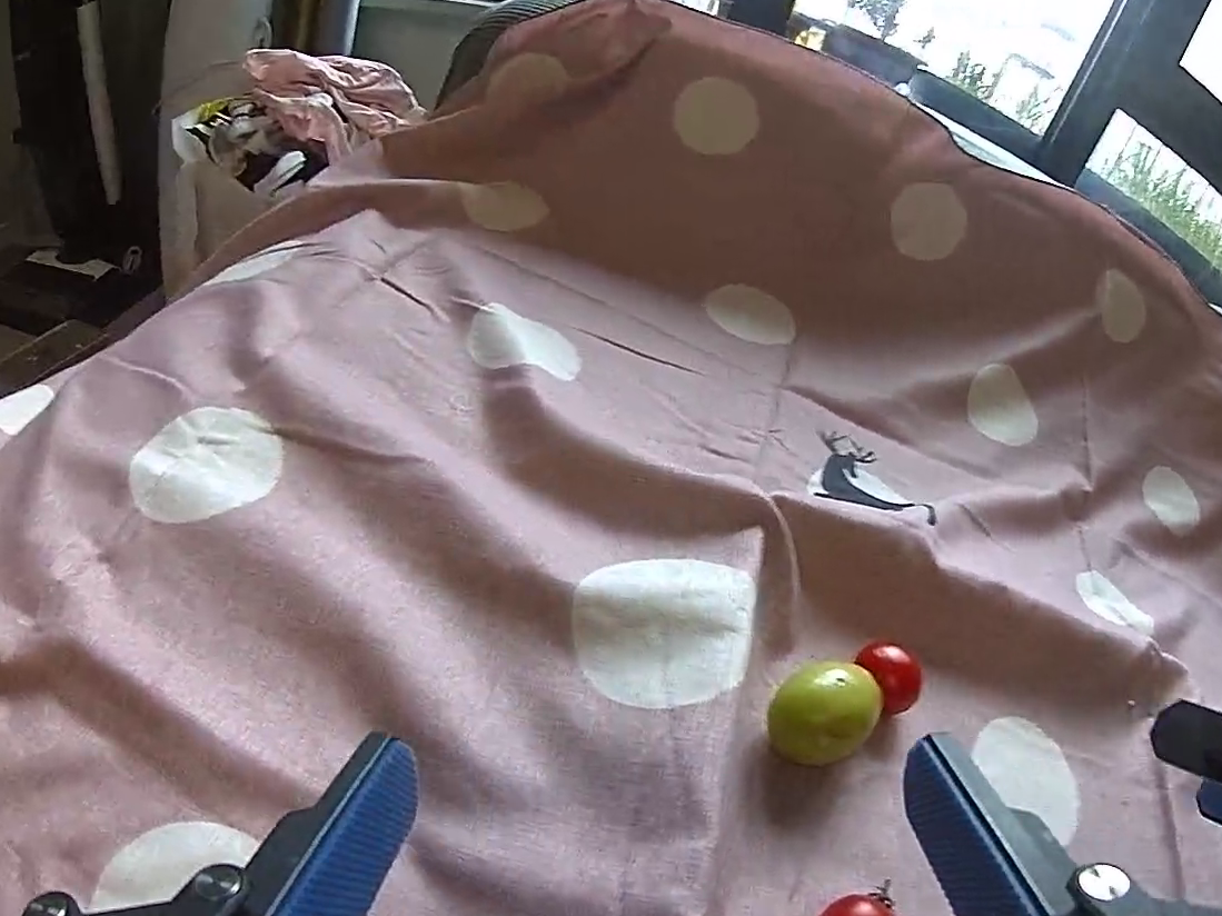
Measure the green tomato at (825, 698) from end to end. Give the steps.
Physical size: about 3.6 cm
Edges: (825, 661), (825, 764)
Size in pixels = 764 - 661 = 103 px
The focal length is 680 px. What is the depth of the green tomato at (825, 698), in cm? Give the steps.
Depth = focal length * physical size / size in pixels = 680 * 3.6 / 103 = 23.8 cm
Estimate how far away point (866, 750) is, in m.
0.25
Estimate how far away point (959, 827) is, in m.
0.09
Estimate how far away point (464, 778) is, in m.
0.19
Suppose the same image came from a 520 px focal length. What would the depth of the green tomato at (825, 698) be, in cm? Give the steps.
Depth = focal length * physical size / size in pixels = 520 * 3.6 / 103 = 18.2 cm
